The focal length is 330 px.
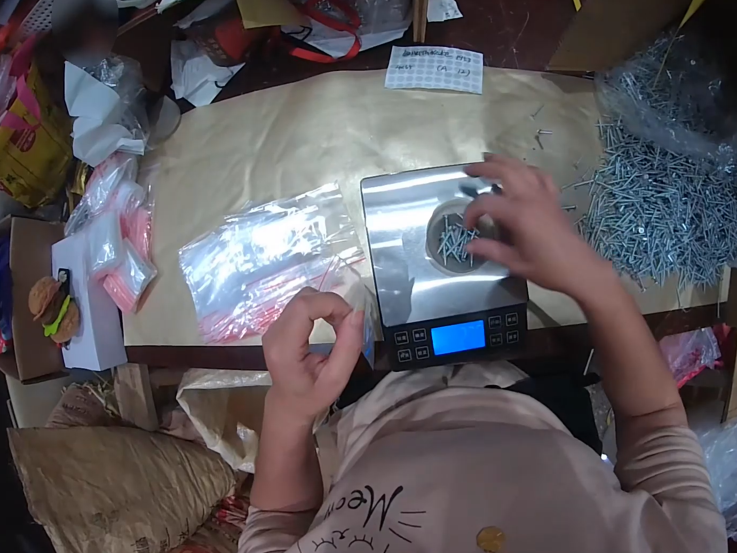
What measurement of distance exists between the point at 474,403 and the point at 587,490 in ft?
0.566

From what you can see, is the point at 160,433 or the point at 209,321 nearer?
the point at 209,321

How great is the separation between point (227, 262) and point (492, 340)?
33.2 centimetres

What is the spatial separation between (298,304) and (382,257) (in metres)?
0.157

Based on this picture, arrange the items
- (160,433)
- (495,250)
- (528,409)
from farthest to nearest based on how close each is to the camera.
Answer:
(160,433) > (528,409) > (495,250)

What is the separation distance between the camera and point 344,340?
22.5cm

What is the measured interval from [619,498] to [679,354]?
0.543m

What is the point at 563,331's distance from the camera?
0.354 m

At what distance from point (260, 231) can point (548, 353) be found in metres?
0.398

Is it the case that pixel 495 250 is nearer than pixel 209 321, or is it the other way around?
pixel 495 250

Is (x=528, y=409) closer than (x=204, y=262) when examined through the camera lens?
Yes

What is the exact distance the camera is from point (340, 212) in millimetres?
383

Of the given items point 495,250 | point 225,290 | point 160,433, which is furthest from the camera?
point 160,433

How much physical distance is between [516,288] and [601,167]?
22.2 cm

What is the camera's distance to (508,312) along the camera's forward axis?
34.2 cm

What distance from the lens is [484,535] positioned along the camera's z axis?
0.155 meters

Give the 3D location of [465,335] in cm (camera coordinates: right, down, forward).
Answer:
(10.8, 6.6, 35.2)

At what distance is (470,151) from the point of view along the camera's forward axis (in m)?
0.366

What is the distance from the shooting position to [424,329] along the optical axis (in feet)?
1.162

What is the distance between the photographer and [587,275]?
0.219m

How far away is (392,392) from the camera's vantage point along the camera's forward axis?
38.0 cm

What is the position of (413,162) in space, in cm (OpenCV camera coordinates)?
(5.1, -13.6, 37.3)

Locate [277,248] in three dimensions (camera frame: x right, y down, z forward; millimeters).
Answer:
(-109, -34, 382)
